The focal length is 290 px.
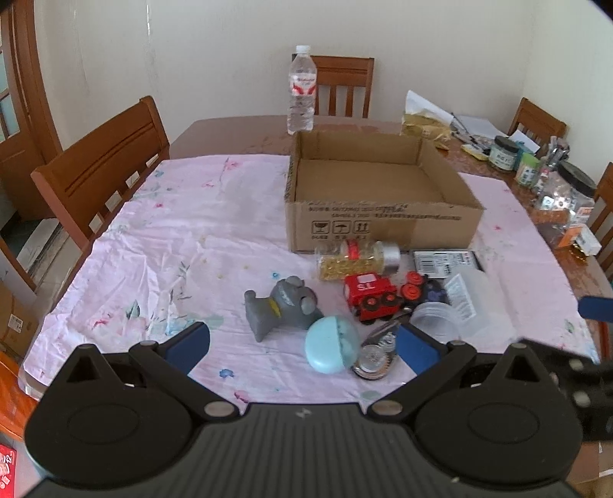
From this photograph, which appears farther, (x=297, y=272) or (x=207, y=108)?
(x=207, y=108)

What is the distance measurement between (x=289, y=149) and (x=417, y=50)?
3.641 ft

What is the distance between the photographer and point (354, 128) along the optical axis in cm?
69.1

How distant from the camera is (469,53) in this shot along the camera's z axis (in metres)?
1.013

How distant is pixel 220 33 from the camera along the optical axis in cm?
102.9

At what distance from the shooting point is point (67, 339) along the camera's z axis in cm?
24.8

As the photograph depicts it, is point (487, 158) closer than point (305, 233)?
No

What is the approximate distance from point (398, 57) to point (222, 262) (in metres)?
1.375

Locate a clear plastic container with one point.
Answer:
(475, 299)

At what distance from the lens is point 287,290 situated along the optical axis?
0.268 meters

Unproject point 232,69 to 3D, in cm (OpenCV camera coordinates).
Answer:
(-35.4, -94.1, 117.7)

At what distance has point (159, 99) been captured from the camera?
126.1 cm

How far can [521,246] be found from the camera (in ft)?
1.235

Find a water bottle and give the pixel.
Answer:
(302,92)

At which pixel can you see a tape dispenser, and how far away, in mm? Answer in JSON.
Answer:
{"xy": [377, 354], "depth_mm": 252}

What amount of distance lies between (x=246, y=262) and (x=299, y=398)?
7.07 inches

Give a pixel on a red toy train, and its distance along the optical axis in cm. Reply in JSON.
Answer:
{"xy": [370, 295], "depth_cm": 28.4}

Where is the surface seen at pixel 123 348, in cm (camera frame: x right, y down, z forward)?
(-19.5, 9.9, 25.5)

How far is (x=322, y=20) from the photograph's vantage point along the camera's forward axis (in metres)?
0.995

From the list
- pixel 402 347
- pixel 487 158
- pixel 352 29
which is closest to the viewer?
pixel 402 347

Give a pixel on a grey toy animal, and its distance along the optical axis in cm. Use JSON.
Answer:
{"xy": [284, 307], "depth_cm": 26.4}

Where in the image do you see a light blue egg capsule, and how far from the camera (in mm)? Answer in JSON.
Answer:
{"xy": [331, 349], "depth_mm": 242}

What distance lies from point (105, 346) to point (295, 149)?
1.260 feet
